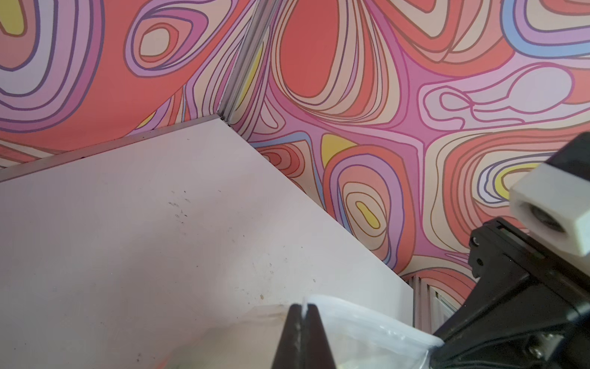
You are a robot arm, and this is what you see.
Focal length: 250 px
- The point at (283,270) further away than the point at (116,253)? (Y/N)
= Y
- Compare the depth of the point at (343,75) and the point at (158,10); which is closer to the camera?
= point at (158,10)
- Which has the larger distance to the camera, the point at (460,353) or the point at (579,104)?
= point at (579,104)
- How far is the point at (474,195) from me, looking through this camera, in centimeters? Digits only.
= 57.8
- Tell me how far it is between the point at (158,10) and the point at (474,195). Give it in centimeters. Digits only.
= 74.3
